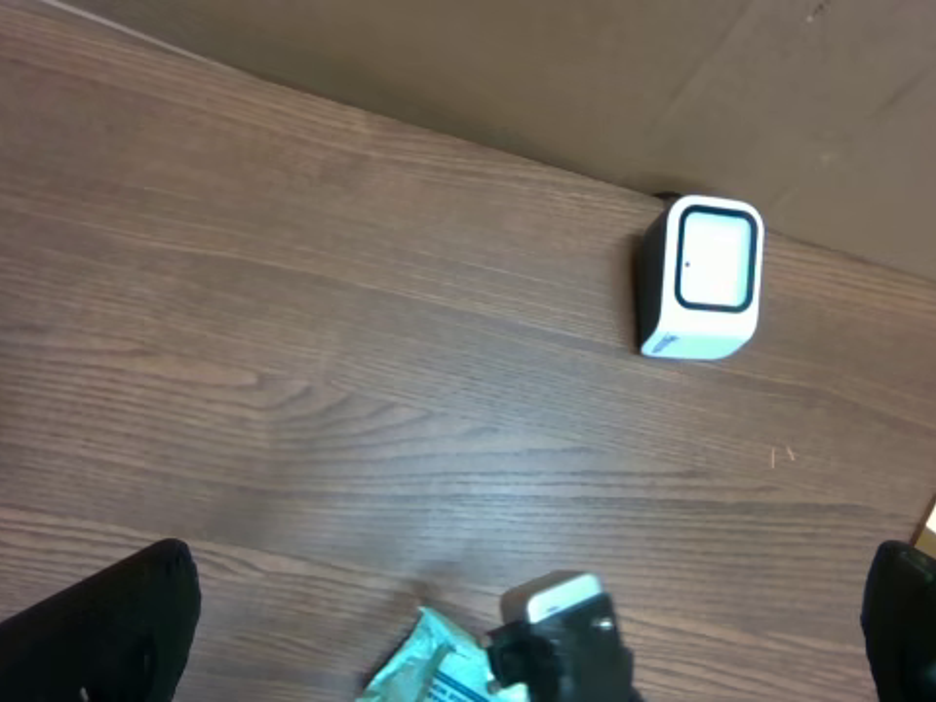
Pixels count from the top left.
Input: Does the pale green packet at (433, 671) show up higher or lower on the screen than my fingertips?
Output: lower
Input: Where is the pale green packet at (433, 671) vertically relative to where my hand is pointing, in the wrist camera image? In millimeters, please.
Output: 316 millimeters down
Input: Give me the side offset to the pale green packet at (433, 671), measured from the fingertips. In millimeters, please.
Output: 62 millimeters left
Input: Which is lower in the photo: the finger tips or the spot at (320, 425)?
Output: the finger tips
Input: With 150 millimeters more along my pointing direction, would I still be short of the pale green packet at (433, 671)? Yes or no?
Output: yes
